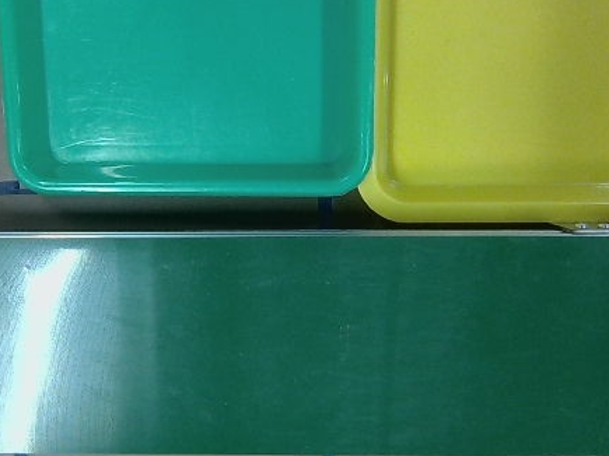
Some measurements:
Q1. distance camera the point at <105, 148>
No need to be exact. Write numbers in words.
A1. four hundred sixty-seven millimetres

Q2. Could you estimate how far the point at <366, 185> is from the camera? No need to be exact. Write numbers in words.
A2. four hundred forty-six millimetres

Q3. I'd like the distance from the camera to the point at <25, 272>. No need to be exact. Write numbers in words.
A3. four hundred sixteen millimetres

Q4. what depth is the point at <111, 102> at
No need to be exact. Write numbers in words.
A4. four hundred sixty-two millimetres

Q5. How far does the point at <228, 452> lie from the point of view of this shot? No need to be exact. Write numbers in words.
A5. four hundred thirty-three millimetres

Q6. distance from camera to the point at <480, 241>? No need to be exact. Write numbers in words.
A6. four hundred twelve millimetres

